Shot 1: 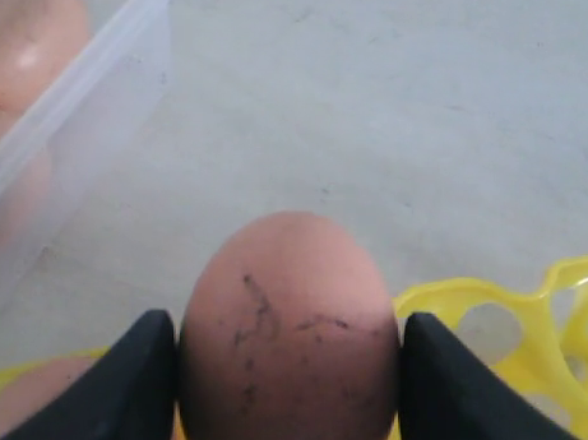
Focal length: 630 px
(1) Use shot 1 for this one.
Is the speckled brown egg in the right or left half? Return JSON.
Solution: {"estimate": "left"}
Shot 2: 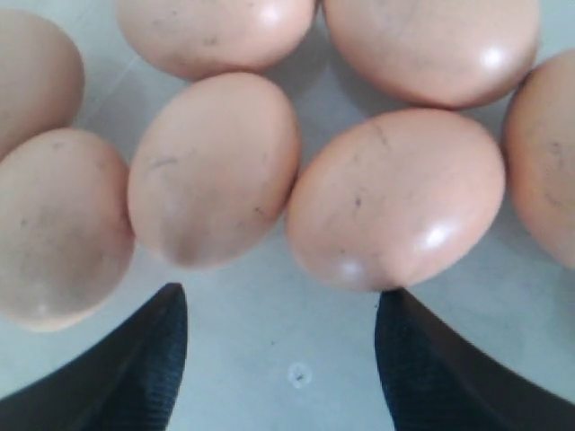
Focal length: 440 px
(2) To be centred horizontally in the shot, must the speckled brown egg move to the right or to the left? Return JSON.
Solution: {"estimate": "left"}
